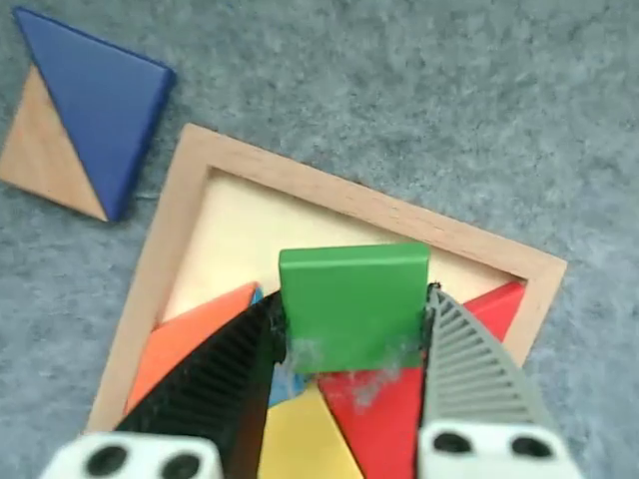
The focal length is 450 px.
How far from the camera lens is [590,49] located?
0.137m

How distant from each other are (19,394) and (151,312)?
0.185 ft

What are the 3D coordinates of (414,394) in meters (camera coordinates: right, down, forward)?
(0.029, 0.047, 0.138)

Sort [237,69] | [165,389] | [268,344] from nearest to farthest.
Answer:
[165,389], [268,344], [237,69]

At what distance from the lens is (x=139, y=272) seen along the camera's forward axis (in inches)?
5.22

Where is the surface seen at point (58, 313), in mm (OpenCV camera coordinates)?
(-82, 23, 143)

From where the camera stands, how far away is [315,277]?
0.112 metres

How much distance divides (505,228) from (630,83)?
5.8 centimetres

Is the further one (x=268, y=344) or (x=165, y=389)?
(x=268, y=344)

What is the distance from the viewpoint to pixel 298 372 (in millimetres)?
126

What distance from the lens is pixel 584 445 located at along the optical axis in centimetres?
15.2

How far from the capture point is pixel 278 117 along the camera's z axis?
0.137m

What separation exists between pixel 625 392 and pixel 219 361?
0.136 meters

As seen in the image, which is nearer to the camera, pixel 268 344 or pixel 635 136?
pixel 268 344

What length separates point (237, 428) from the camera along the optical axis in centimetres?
8.3

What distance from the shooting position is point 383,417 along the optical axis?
139 mm

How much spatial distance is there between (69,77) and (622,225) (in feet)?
0.562

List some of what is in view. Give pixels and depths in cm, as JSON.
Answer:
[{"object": "yellow triangle", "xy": [300, 439], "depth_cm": 13.9}, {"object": "blue triangle", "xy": [96, 95], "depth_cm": 12.7}, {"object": "plain wood-coloured triangle", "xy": [44, 154], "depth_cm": 12.8}, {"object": "square wooden tray", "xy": [379, 206], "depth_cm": 13.2}, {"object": "green square", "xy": [350, 279], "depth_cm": 11.2}, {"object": "red triangle", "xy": [384, 424], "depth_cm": 14.0}]
